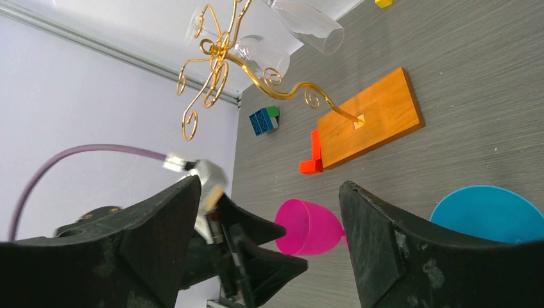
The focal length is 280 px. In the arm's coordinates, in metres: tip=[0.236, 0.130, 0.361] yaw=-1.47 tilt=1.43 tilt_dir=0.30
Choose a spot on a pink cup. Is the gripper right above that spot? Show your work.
Pink cup: pixel (312, 224)
Going straight down, the gripper lands at: (501, 242)
Offset right in the image: about -0.160 m
Offset up in the image: about 0.028 m
Image right, in the arm's axes = (cos(yaw), sin(yaw)) = (cos(-1.47), sin(-1.47)) = (0.101, -0.995)
Image up, in the arm's axes = (-sin(yaw), cos(yaw)) = (0.995, 0.101)
Move = offset right * image right + offset up * image up = -0.160 * (0.101, -0.995) + 0.028 * (0.995, 0.101) = (0.012, 0.162) m
New position = tip + move = (0.236, 0.130) + (0.012, 0.162) = (0.248, 0.292) m
Length of the move = sqrt(0.012^2 + 0.162^2) = 0.162 m
Lined up (within 0.02 m)? 0.162 >= 0.02, so no
